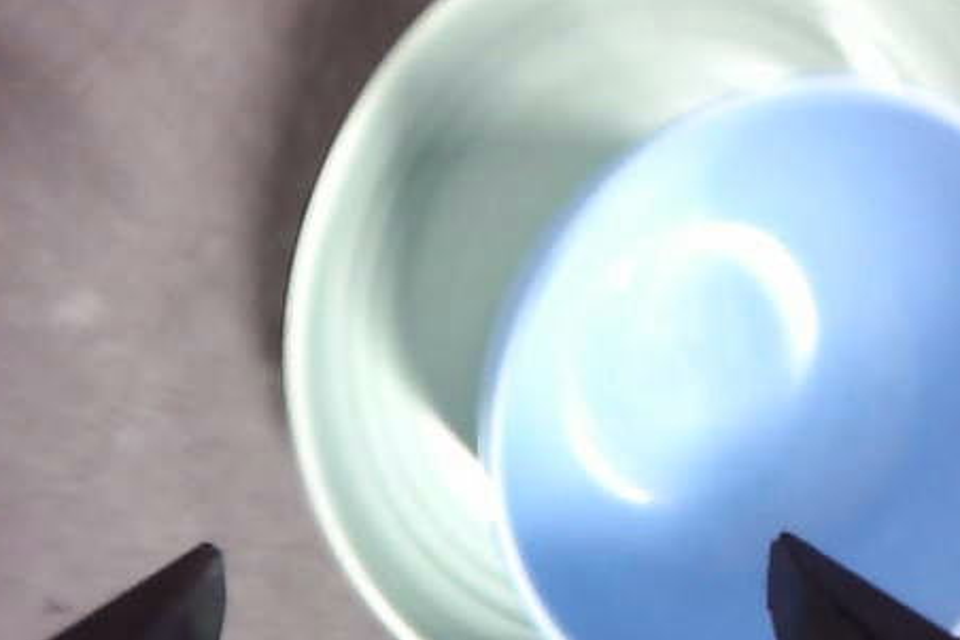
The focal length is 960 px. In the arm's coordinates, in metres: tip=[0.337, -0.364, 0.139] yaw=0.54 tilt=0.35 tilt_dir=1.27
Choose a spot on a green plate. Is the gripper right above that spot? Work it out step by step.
Green plate: at (421, 249)
Spot straight below the gripper: (388, 409)
Offset right in the image ~ 0.009 m
Offset up in the image ~ 0.037 m
Image right, in the arm's axes = (cos(yaw), sin(yaw)) = (cos(0.54), sin(0.54)) = (0.858, 0.514)
Image up, in the arm's axes = (-sin(yaw), cos(yaw)) = (-0.514, 0.858)
Move = offset right * image right + offset up * image up = 0.009 * (0.858, 0.514) + 0.037 * (-0.514, 0.858) = (-0.011, 0.036) m
Goal = tip + move = (0.337, -0.364) + (-0.011, 0.036) = (0.326, -0.328) m
Distance to move = sqrt((-0.011)**2 + 0.036**2) = 0.038 m
Lined up (within 0.02 m)? 0.038 >= 0.02, so no
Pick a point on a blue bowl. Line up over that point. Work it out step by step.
Blue bowl: at (803, 398)
Spot straight below the gripper: (388, 409)
Offset right in the image ~ 0.112 m
Offset up in the image ~ -0.005 m
Image right, in the arm's axes = (cos(yaw), sin(yaw)) = (cos(0.54), sin(0.54)) = (0.858, 0.514)
Image up, in the arm's axes = (-sin(yaw), cos(yaw)) = (-0.514, 0.858)
Move = offset right * image right + offset up * image up = 0.112 * (0.858, 0.514) + (-0.005) * (-0.514, 0.858) = (0.099, 0.053) m
Goal = tip + move = (0.337, -0.364) + (0.099, 0.053) = (0.436, -0.311) m
Distance to move = sqrt(0.099**2 + 0.053**2) = 0.112 m
Lined up already (within 0.02 m)? 0.112 >= 0.02, so no
